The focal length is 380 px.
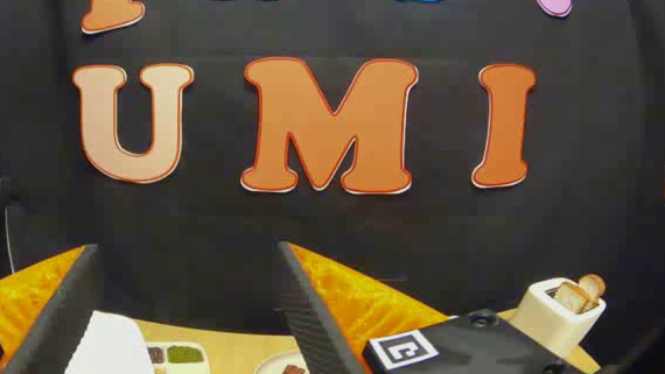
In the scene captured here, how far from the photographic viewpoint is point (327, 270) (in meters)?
0.143

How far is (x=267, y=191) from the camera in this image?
0.800 meters

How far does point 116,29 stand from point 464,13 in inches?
33.48

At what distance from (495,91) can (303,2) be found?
493mm

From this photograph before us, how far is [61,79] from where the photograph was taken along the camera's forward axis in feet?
2.463

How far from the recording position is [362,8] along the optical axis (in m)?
0.727

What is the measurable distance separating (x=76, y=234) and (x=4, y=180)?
302 millimetres

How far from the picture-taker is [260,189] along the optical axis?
797 millimetres

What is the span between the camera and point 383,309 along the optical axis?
0.117 meters

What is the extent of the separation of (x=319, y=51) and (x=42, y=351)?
76.9cm

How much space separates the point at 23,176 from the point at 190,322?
67.4 cm

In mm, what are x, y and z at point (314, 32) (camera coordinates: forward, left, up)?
(731, 23, 367)

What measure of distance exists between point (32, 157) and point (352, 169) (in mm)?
863

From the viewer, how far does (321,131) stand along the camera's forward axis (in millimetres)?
771

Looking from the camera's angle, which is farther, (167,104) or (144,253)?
(144,253)

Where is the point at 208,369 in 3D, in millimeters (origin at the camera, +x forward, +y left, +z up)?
(613, 186, -409)

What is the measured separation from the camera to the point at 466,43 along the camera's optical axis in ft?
2.481

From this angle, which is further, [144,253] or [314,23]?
[144,253]

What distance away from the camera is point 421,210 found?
82.6 centimetres

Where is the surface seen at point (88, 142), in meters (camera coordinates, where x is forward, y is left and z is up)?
(0.777, 0.603, 0.106)

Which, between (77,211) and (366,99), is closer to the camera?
(366,99)
